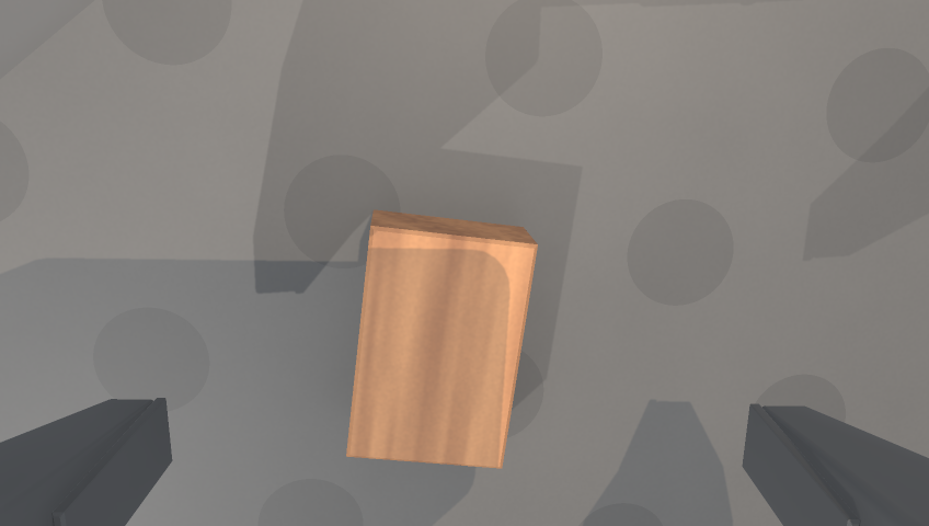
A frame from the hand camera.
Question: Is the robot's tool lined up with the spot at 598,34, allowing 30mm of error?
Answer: No

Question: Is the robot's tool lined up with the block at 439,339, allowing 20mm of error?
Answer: Yes

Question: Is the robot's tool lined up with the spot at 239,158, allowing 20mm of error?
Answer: No

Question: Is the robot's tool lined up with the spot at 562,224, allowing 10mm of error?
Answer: No

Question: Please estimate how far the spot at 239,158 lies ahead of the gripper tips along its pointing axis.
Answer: About 2.8cm.

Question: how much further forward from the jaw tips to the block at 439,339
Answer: 1.4cm or so.

